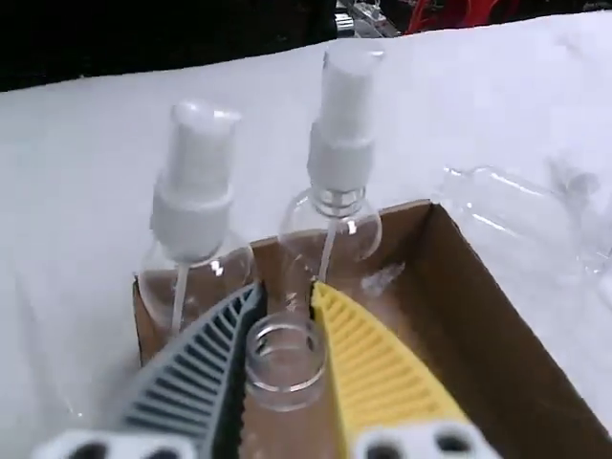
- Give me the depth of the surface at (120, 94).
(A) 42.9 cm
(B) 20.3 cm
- (A)
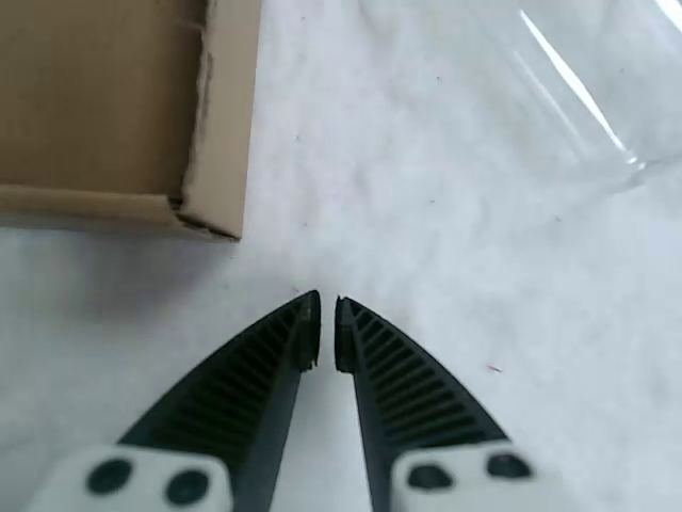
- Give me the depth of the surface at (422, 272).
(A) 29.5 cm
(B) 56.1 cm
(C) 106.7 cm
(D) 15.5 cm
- (D)
